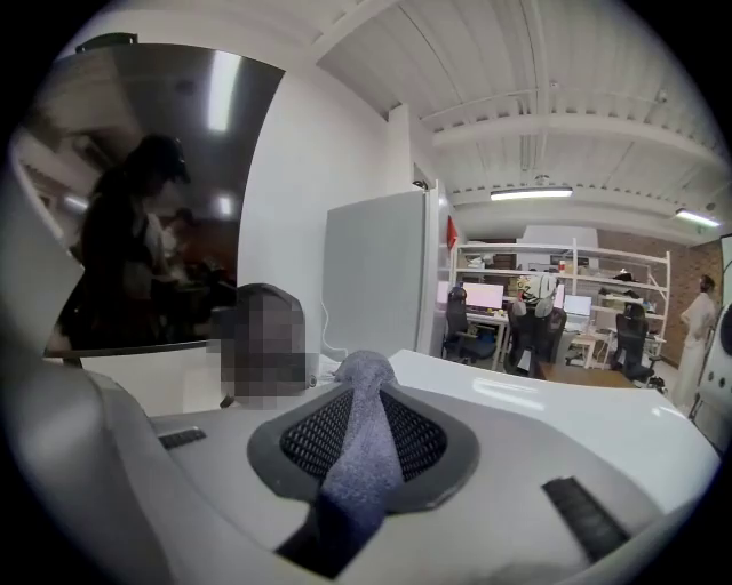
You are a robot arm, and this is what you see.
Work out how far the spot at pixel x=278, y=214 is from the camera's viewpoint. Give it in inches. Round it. 27 in or so.
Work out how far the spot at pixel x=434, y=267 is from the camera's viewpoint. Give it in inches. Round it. 22 in or so.
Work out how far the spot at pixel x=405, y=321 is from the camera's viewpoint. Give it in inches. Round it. 25 in or so.
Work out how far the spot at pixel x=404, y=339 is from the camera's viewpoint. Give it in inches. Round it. 25 in or so.
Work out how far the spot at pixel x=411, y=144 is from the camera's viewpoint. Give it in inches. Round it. 45 in or so.
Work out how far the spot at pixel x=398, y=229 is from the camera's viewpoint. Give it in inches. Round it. 25 in or so.
